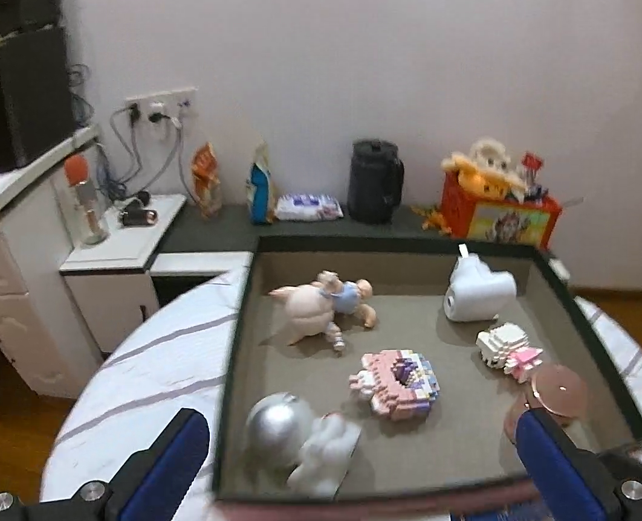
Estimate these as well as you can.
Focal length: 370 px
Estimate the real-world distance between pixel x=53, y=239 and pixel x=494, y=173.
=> About 119.3 centimetres
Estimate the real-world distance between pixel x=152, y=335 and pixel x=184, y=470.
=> About 25.3 centimetres
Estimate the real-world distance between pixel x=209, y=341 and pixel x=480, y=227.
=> About 87.7 centimetres
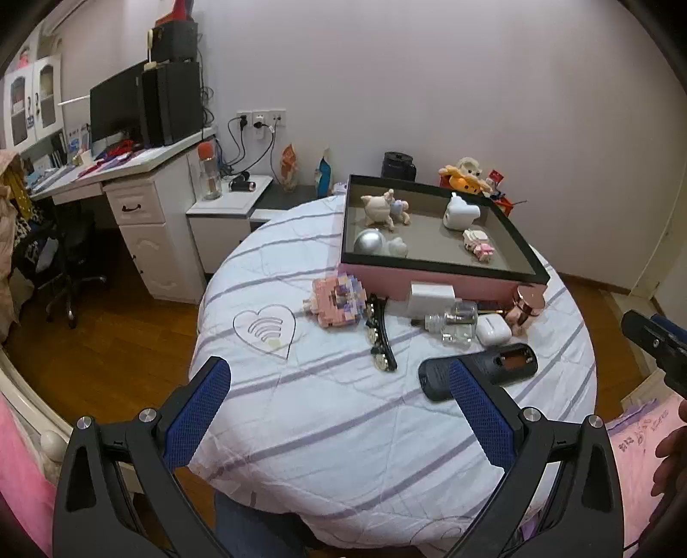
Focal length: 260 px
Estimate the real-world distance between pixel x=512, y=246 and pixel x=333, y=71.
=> About 104.9 centimetres
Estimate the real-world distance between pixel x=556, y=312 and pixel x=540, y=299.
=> About 10.1 centimetres
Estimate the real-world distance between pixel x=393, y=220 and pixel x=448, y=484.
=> About 38.2 centimetres
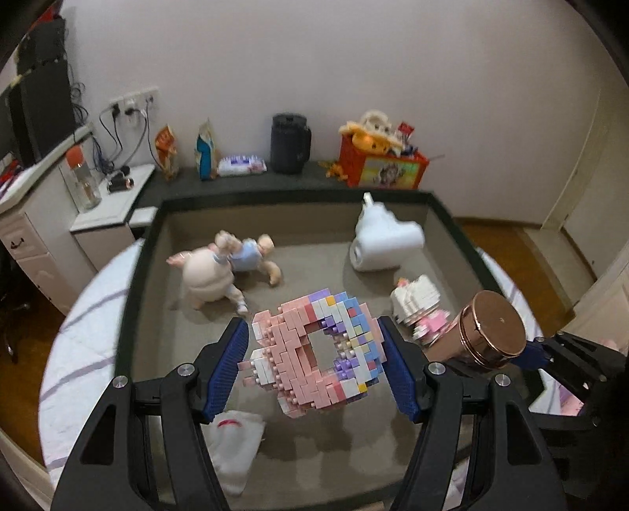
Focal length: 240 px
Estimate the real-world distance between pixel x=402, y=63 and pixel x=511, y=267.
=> About 159.1 centimetres
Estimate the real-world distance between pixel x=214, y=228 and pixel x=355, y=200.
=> About 13.7 centimetres
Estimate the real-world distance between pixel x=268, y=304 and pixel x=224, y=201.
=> About 9.8 centimetres
